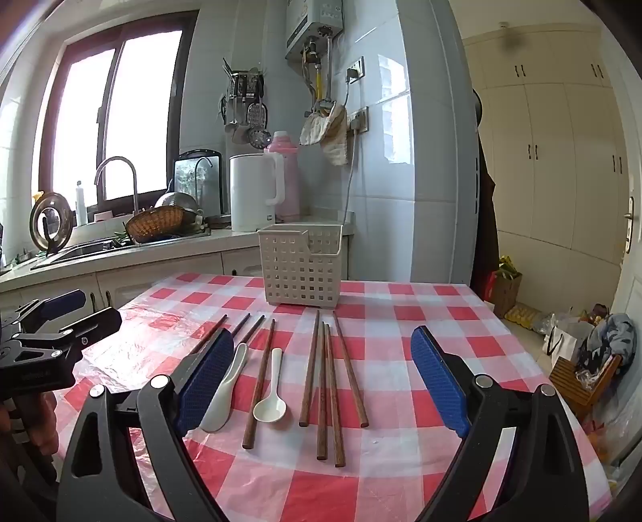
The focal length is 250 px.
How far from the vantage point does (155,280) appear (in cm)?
63.5

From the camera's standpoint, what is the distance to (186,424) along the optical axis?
0.198 feet

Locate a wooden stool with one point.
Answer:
[567, 383]

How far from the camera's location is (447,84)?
546 mm

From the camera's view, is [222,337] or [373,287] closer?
[222,337]

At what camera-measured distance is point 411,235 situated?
2.042 ft

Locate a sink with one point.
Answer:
[80, 249]

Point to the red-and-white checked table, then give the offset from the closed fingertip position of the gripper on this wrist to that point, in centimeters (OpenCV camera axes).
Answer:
(401, 441), offset (7.5, 13.2, 5.6)

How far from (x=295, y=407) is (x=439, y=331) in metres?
0.263

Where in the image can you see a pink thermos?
(289, 178)

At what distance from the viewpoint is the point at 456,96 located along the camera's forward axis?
0.551 meters

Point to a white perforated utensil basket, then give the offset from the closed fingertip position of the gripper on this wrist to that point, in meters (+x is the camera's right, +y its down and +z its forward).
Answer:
[301,261], offset (-0.039, -0.044, 0.313)

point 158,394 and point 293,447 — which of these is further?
point 293,447

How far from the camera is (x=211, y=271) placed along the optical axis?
72.0 centimetres

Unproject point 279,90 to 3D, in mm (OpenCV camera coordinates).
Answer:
(-205, -824, 947)

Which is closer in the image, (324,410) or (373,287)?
(324,410)

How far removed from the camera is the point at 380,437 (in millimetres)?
193

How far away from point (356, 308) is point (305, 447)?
0.998ft

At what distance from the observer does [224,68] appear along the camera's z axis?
83.1cm

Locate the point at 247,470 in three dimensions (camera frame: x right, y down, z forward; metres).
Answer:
(-0.066, 0.180, 0.156)

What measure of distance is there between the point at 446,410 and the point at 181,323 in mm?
448

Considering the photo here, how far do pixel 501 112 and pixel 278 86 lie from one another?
79.70 inches
